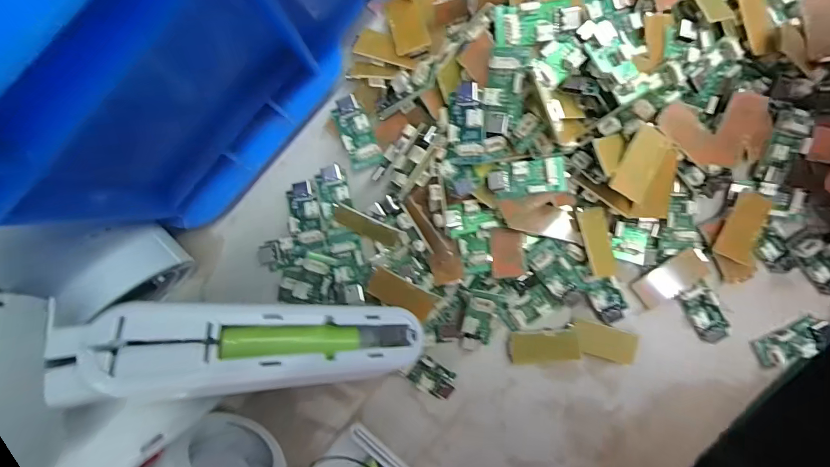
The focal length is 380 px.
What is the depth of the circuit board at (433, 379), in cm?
17.8
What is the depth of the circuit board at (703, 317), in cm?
17.6
